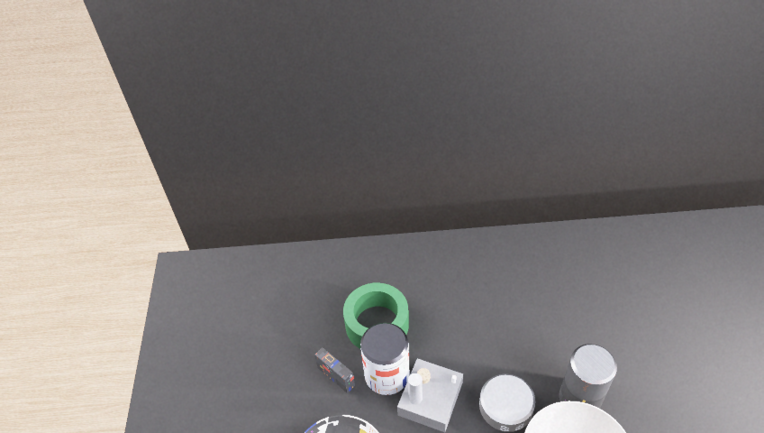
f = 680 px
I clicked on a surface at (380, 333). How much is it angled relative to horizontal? 0 deg
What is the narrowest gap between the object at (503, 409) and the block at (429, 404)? 3.5 centimetres
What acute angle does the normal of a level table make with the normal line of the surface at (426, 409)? 0 deg
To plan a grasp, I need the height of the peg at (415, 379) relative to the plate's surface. 6.4 centimetres
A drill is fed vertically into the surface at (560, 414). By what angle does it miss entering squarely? 74 deg
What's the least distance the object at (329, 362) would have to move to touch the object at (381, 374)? 1.9 centimetres
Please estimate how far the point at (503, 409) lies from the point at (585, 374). 14.2 centimetres
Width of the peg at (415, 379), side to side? 2.1 centimetres
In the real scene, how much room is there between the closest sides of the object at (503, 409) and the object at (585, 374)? 4.4 centimetres
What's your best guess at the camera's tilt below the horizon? 50 deg
